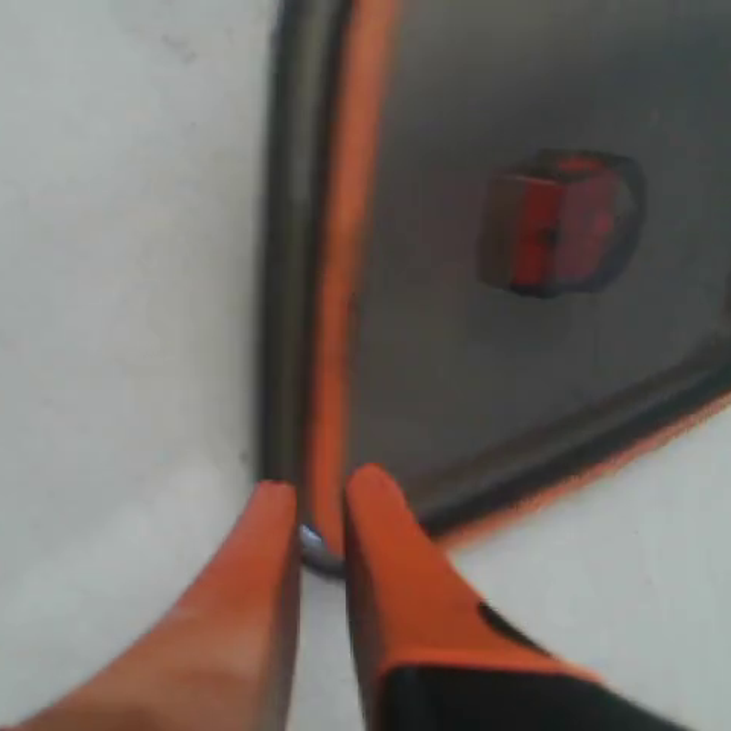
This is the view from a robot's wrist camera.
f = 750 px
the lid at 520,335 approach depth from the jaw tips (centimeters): 9.8
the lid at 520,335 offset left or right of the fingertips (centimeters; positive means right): 5.7
